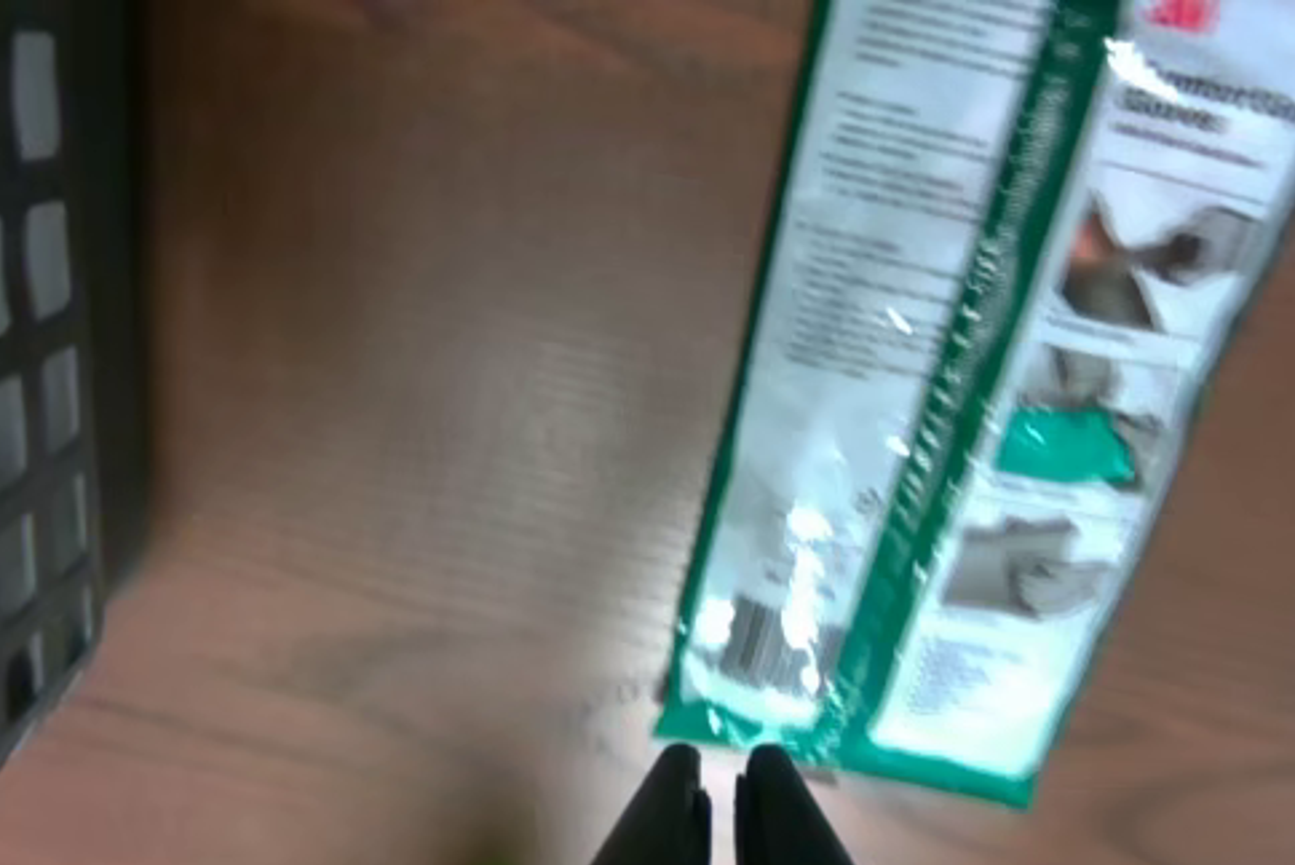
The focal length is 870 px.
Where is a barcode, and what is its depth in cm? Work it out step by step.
Position in the image: (763, 660)
Edge pixels: (731, 636), (834, 668)
Span in pixels = sqrt((834 - 731)^2 + (668 - 636)^2) = 108 px
Physical span ≈ 3.5 cm
Depth = focal length * physical span / span in pixels = 870 * 3.5 / 108 = 28.2 cm
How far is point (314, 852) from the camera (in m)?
0.357
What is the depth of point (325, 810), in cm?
34.6
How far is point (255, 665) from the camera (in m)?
0.318
